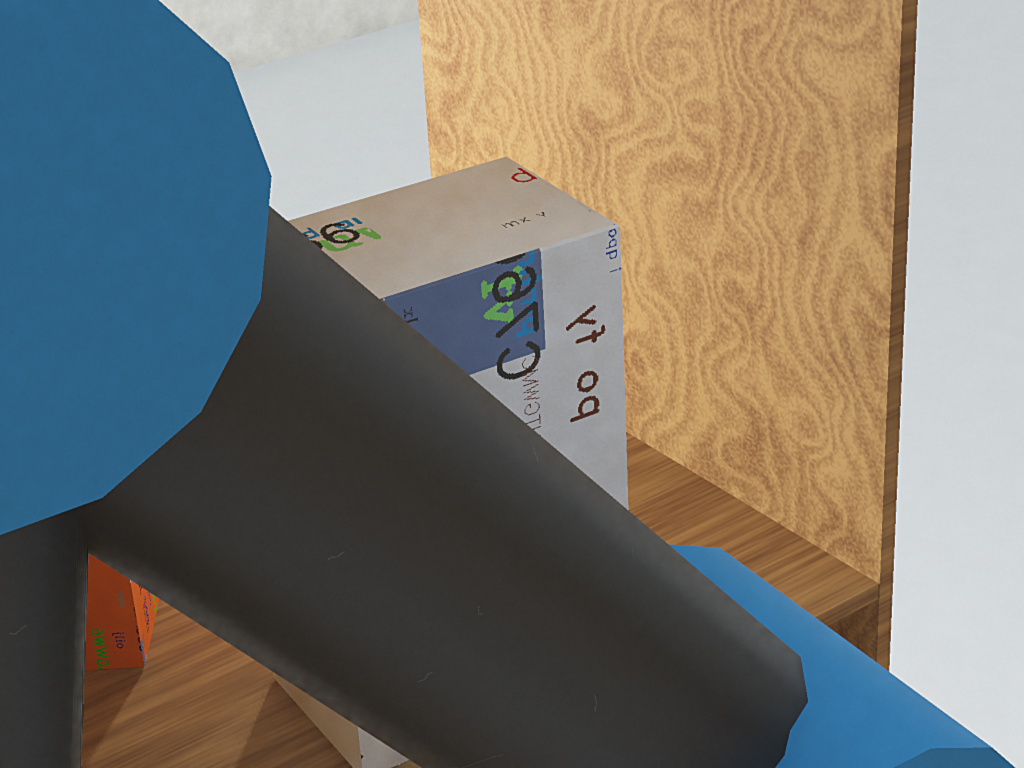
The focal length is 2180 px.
> Depth reading at the spot at pixel [108, 201] in mm?
297
> Depth reading at the spot at pixel [670, 755] in mm?
416
> Depth reading at the spot at pixel [746, 258] in mm?
709
> Depth reading at the spot at pixel [464, 643] in mm?
379
> Depth reading at the spot at pixel [913, 322] in mm?
3407
> Depth reading at the spot at pixel [120, 97] in mm?
292
> How far from the spot at pixel [464, 643] is the spot at pixel [120, 97] in mm?
129
> I need the actual distance from the spot at pixel [511, 294] to the spot at pixel [108, 201], not the on-screen one. Measure in mm.
301
